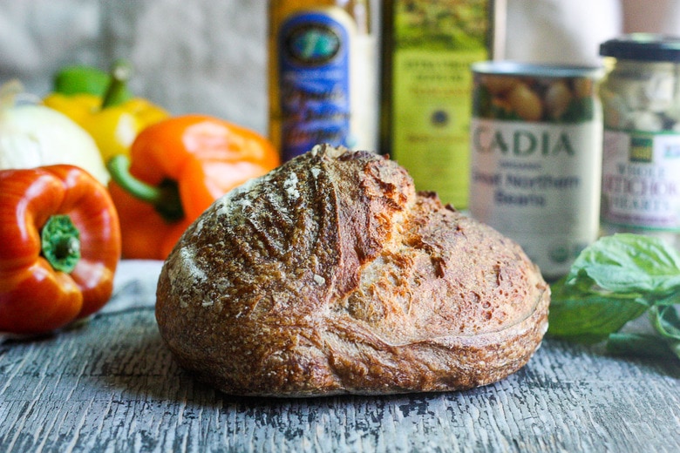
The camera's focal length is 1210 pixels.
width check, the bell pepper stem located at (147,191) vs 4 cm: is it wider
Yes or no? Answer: no
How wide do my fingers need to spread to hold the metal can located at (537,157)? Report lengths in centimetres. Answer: 6.9 cm
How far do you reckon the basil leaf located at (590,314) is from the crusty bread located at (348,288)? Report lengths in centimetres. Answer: 12.7 cm
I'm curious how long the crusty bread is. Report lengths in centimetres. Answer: 15.8 cm
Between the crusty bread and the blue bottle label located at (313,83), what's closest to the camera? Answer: the crusty bread
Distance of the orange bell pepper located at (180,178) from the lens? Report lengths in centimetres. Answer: 68.8 cm
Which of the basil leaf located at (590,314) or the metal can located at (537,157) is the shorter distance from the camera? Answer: the basil leaf
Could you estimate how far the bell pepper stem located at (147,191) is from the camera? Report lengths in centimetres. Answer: 67.9 cm
